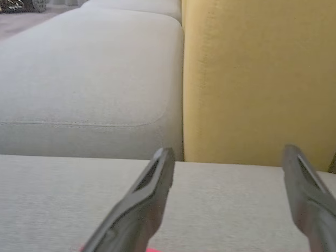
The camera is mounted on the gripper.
> Please tell me the depth of pixel column 51, row 183 as seen from the camera. Answer in a sentence.
From the look of it, pixel column 51, row 183 is 13.3 inches from the camera.
> So how far away from us is pixel column 144, row 30 in this picture? Answer in a sentence.
In camera coordinates, pixel column 144, row 30 has a depth of 41.7 inches.
> Tell me how far into the scene pixel column 158, row 35 sits, measured from the camera. Answer in a sentence.
From where the picture was taken, pixel column 158, row 35 is about 40.6 inches away.
> Depth of pixel column 226, row 247 from the viewer? Answer in a sentence.
In camera coordinates, pixel column 226, row 247 has a depth of 9.7 inches.
> Give me the range from the camera to pixel column 121, row 70. Answer in a sentence.
The distance from the camera to pixel column 121, row 70 is 27.3 inches.
> Checking: how far is pixel column 45, row 68 from my camera right now? Answer in a sentence.
Seen from the camera, pixel column 45, row 68 lies at a depth of 26.3 inches.
> How far is pixel column 51, row 183 to pixel column 226, row 247? Answer in a sentence.
The vector from pixel column 51, row 183 to pixel column 226, row 247 has a length of 8.4 inches.
> Determine the distance from pixel column 121, row 70 to pixel column 158, row 35. Answer in a sentence.
Pixel column 158, row 35 lies at a distance from pixel column 121, row 70 of about 15.7 inches.
